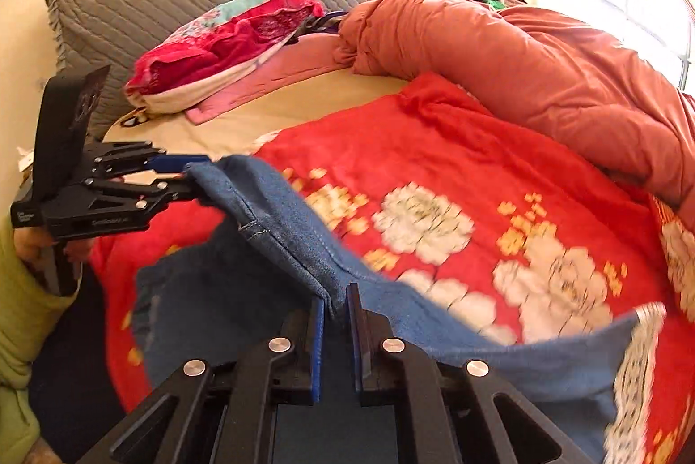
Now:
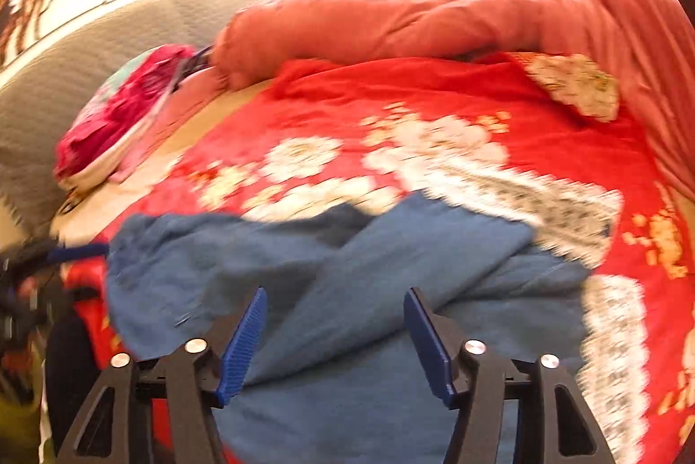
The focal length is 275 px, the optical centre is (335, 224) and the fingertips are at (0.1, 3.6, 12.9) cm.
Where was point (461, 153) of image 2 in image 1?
[580, 311]
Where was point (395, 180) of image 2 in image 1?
[519, 323]
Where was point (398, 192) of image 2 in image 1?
[516, 340]
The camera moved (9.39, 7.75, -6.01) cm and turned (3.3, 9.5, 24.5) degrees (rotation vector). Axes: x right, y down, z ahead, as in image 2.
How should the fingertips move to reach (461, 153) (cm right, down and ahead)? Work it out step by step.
Same point in image 1: (580, 311)
Lens distortion: large, but it has little effect on this depth
With the camera's turn undone = (580, 311) rotated by (-3.3, -9.5, -24.5) degrees = (525, 228)
Shift in y = 228 - 153 = 75 px
Pixels from centre = 228 - 224 = 4 px
Depth = (focal length * move down - pixels from centre * move ahead) / shift = (275 * 7.75 - 4 * (-6.01)) / 75 = (2131.25 - (-24.04)) / 75 = 2155.29 / 75 = 28.7 cm
Right of the camera ≈ 14.7 cm
Down from the camera ≈ -8.2 cm
From the fingertips = (right, down, depth) - fingertips = (14.7, -8.2, 28.7) - (0.1, 3.6, 12.9) = (14.6, -11.8, 15.8) cm
Is that point where the fingertips would close? no
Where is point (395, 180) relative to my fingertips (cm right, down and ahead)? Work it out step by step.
Same point in image 1: (519, 323)
Lens distortion: too large to triangulate
Depth ≈ 29.0 cm
Right of the camera ≈ 6.5 cm
Down from the camera ≈ -4.7 cm
From the fingertips = (right, down, depth) - fingertips = (6.5, -4.7, 29.0) - (0.1, 3.6, 12.9) = (6.4, -8.3, 16.1) cm
Is that point where the fingertips would close? no
